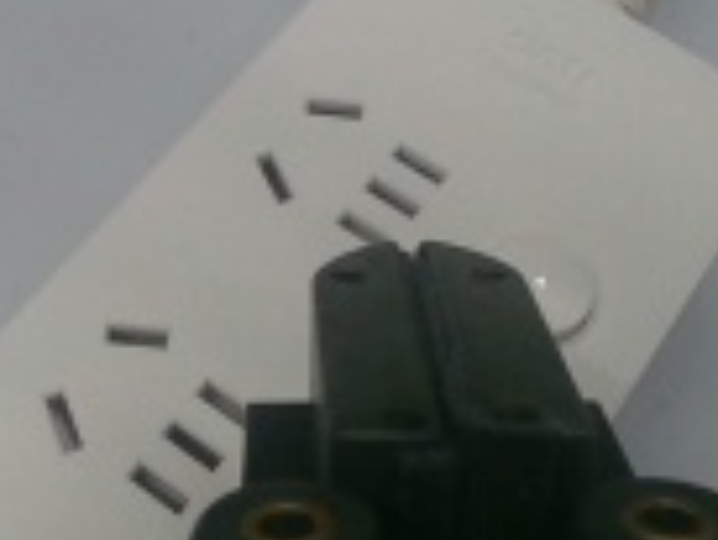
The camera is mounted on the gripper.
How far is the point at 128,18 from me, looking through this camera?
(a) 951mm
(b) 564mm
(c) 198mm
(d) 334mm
(c)
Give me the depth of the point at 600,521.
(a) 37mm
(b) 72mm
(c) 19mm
(b)
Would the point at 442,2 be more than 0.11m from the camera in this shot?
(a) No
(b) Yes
(b)
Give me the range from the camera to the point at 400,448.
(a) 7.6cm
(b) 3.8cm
(a)
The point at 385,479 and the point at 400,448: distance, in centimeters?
0.2cm
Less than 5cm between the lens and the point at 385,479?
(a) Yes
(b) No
(b)
